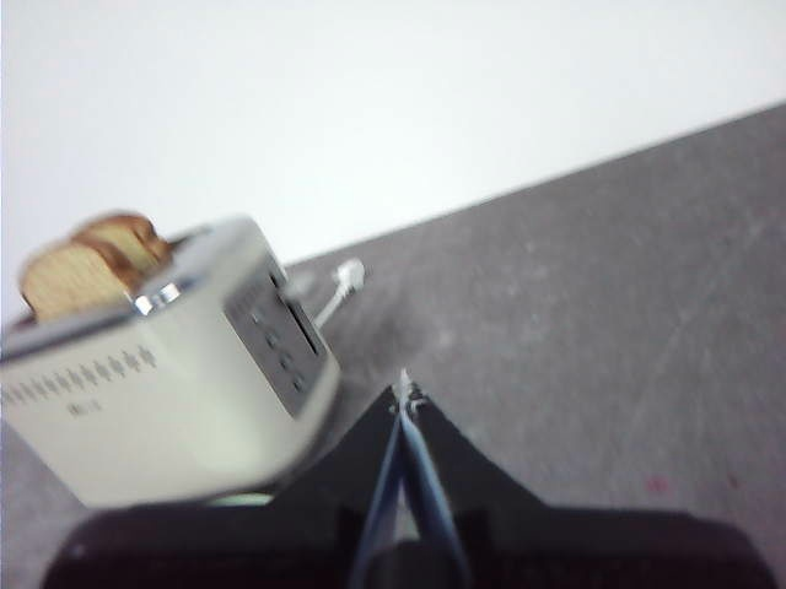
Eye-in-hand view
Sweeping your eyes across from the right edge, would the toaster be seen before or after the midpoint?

After.

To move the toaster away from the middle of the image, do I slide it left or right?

Left.

